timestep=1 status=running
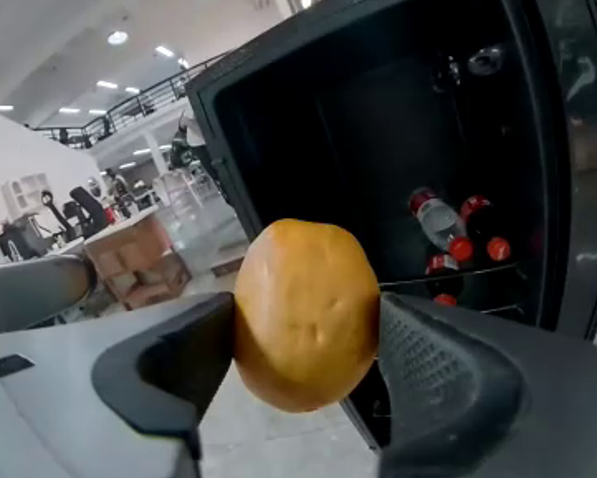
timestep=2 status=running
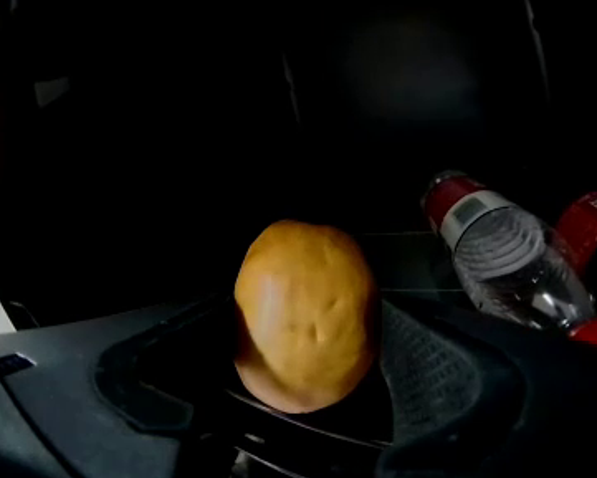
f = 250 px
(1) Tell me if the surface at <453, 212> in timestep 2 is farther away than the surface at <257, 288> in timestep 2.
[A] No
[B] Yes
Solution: [B]
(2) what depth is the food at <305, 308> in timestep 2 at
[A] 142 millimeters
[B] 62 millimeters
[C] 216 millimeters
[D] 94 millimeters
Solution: [D]
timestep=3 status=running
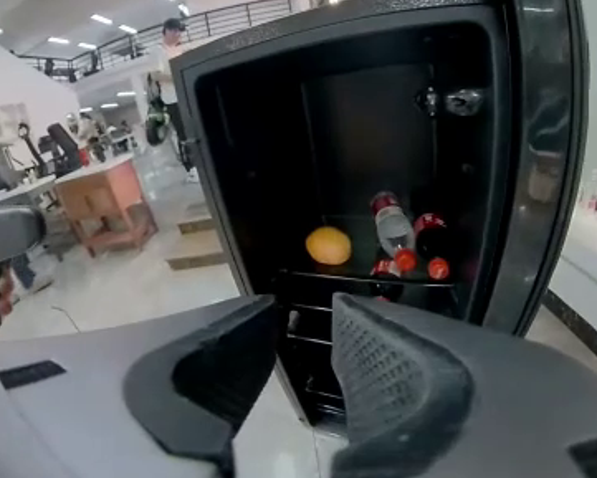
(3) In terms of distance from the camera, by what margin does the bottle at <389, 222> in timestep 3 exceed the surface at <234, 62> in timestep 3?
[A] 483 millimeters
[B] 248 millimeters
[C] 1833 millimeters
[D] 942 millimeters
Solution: [B]
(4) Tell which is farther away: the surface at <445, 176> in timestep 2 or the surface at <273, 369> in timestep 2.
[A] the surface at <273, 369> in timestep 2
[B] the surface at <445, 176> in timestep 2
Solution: [B]
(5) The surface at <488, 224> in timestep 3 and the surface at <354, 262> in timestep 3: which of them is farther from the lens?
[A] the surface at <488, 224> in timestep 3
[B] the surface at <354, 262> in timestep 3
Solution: [B]
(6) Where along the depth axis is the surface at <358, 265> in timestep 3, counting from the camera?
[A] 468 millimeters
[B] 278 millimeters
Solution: [A]
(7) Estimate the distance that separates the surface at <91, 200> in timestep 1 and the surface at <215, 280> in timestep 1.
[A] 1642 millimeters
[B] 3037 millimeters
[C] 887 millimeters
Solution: [A]
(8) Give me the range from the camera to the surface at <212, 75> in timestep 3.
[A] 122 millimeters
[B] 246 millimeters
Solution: [B]
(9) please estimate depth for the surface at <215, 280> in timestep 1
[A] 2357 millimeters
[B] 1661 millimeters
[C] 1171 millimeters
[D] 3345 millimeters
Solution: [A]
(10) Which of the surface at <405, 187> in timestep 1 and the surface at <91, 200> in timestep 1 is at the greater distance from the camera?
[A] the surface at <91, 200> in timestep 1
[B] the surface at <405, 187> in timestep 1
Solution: [A]
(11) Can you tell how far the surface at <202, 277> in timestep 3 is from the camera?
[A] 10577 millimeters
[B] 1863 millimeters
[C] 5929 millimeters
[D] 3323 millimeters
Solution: [B]
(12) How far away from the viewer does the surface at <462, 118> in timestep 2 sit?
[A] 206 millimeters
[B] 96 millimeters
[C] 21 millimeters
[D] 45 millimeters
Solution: [A]
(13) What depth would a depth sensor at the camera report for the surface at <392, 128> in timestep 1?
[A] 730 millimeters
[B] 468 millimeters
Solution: [B]
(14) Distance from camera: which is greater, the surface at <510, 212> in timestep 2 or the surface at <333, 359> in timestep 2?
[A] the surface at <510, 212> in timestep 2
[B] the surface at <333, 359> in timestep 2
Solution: [A]
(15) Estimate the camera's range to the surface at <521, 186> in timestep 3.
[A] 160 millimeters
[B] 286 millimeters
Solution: [A]
